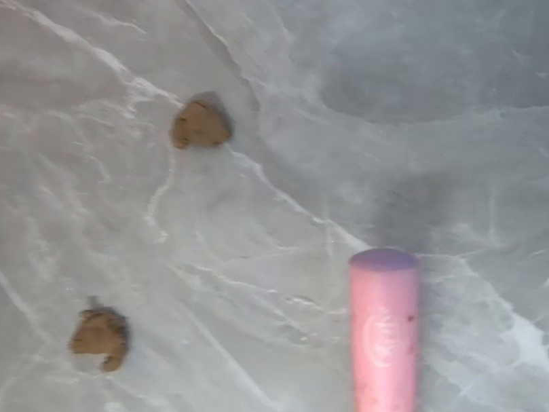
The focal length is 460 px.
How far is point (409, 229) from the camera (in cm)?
19.7
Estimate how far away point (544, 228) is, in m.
0.18
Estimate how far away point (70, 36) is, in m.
0.27
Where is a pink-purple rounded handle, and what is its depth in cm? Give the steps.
Position in the image: (383, 269)
Edges: (355, 400), (414, 400)
Span in pixels = 414 - 355 = 59 px
Physical span ~ 2.1 cm
Distance = focal length * physical span / span in pixels = 460 * 2.1 / 59 = 16.4 cm
